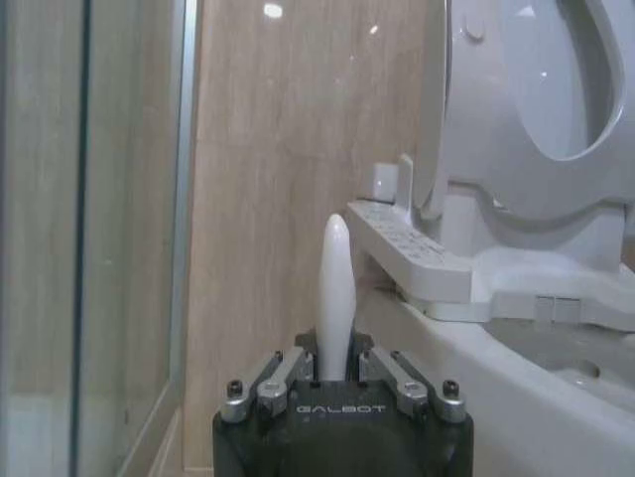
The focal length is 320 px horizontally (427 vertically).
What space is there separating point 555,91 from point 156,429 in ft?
2.817

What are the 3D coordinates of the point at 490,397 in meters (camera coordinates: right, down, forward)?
(0.171, 0.116, 0.317)

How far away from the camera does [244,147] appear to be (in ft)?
2.454

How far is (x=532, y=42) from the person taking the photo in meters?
0.559

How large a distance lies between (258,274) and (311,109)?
0.323 meters

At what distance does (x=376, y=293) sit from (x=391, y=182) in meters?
0.182

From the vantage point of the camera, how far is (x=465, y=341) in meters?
0.377

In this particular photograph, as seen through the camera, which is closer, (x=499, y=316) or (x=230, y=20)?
(x=499, y=316)

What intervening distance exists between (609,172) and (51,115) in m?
0.749

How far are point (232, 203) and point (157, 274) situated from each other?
0.679 feet

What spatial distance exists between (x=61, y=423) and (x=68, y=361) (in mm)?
49

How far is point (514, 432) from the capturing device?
0.293m

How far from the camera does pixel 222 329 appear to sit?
2.550 ft

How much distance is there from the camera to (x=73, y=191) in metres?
0.347

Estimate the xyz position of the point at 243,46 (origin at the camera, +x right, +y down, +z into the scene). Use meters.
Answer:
(-0.172, -0.336, 0.729)

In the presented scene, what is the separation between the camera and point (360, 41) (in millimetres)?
779

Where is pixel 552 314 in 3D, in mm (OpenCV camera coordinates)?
(356, 82, 486)

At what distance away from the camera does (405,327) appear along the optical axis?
0.462 metres

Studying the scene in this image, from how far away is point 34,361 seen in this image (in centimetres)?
30.5

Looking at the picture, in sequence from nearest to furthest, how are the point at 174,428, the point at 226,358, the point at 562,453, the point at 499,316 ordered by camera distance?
the point at 562,453 → the point at 499,316 → the point at 174,428 → the point at 226,358

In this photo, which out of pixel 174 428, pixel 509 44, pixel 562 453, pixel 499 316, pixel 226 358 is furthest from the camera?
pixel 226 358

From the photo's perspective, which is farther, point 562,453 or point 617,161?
point 617,161
